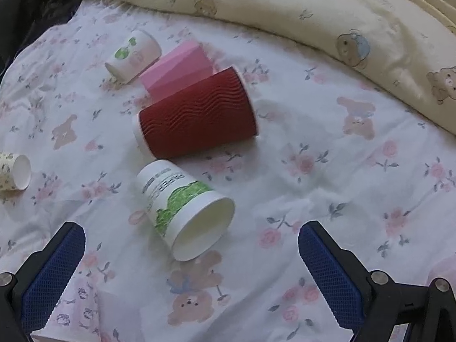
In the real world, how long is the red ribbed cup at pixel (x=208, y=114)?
Somewhere around 124 mm.
